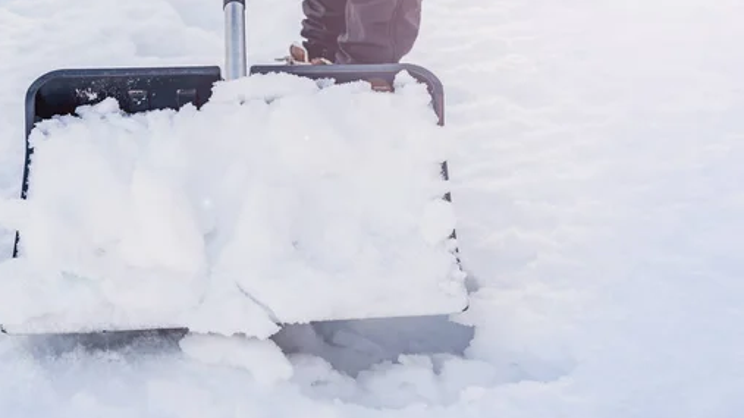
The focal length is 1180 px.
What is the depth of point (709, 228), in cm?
148.4
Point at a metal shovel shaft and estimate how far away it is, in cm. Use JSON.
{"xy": [234, 0], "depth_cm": 145.1}
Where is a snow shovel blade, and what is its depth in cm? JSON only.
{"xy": [200, 91], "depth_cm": 142.0}
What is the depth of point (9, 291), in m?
1.219
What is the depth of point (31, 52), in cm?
182.2
